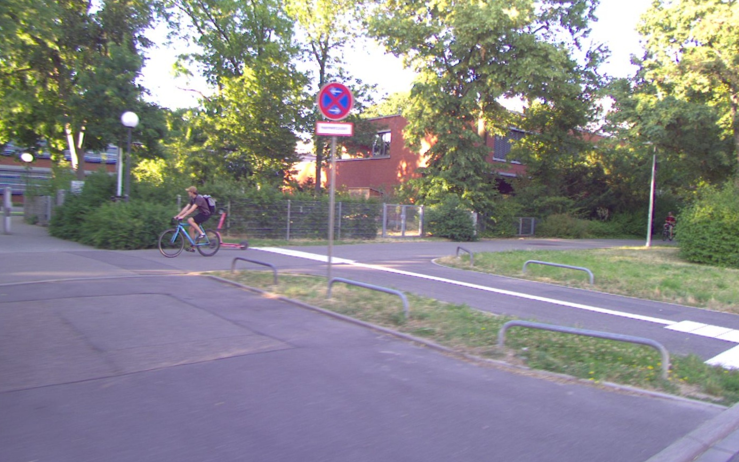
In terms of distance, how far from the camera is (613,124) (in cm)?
1975

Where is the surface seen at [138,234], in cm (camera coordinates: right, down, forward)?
(-636, 9, 1409)

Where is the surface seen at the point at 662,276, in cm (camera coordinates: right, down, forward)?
(639, 95, 1229)

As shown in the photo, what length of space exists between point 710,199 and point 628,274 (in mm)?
7213

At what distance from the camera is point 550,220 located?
3116cm

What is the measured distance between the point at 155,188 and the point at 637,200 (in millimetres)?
32344

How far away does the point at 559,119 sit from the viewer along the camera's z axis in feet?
108

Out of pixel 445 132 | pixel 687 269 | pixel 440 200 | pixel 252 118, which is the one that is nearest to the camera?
pixel 687 269

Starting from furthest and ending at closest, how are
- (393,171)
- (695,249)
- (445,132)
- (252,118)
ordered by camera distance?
(393,171) → (252,118) → (445,132) → (695,249)

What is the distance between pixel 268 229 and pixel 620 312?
13.0 m

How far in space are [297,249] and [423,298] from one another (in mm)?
7551

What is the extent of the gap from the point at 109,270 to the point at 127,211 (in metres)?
5.45

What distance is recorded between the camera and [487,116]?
33621 mm

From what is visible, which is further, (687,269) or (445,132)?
(445,132)

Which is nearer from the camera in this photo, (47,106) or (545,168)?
(47,106)

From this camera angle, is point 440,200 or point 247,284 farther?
point 440,200

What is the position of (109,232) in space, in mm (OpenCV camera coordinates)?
(-7130, 38, 13926)

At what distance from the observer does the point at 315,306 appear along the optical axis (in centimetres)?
739

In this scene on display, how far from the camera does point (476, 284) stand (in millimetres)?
10626

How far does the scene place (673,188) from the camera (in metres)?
49.4

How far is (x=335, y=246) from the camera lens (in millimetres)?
17127

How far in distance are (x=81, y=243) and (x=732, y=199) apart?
64.9 ft

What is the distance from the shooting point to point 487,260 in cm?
1403
